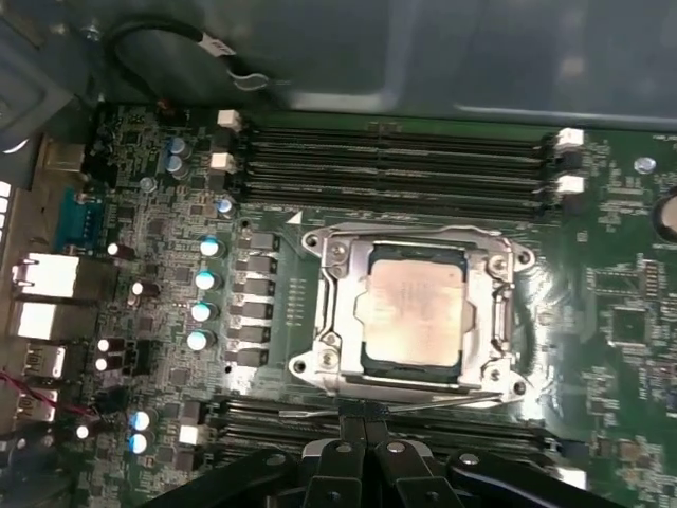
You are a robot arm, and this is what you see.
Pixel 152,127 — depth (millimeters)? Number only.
208
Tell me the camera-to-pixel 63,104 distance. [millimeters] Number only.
157
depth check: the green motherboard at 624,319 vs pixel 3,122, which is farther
green motherboard at 624,319
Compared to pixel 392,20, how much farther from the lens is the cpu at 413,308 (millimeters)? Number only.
37
